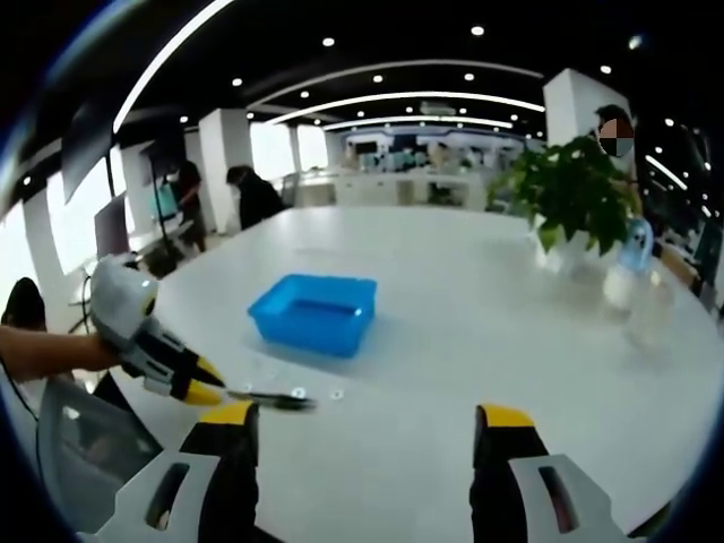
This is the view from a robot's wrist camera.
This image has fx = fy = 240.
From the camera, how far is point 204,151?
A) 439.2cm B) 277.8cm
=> B
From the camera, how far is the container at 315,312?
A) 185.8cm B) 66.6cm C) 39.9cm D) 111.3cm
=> C
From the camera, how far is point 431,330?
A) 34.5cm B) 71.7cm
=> A
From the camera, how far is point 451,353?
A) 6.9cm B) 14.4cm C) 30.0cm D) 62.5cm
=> C
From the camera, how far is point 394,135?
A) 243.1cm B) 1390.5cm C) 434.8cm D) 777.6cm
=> C
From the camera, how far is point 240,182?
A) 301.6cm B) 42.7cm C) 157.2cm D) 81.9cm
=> C
